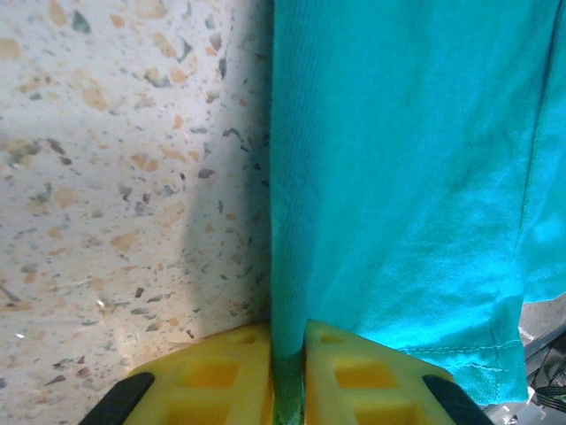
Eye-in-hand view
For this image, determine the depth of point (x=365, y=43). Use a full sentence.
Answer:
The camera is separated from point (x=365, y=43) by 71 mm.
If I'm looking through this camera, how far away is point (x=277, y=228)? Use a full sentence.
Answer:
Point (x=277, y=228) is at a depth of 72 mm.
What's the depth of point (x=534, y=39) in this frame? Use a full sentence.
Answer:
The camera sees point (x=534, y=39) at a depth of 99 mm.
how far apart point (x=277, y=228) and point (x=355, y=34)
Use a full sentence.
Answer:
distance from point (x=277, y=228) to point (x=355, y=34) is roughly 42 mm
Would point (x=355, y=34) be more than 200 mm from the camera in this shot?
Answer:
No.
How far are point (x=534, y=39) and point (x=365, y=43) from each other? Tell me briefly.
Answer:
Straight-line distance, point (x=534, y=39) to point (x=365, y=43): 65 mm.
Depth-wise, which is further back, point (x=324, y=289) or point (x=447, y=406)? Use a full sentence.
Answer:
Seen from the camera, of point (x=324, y=289) and point (x=447, y=406) the further one is point (x=324, y=289).
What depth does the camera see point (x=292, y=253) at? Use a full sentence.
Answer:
Point (x=292, y=253) lies at roughly 75 mm from the camera.
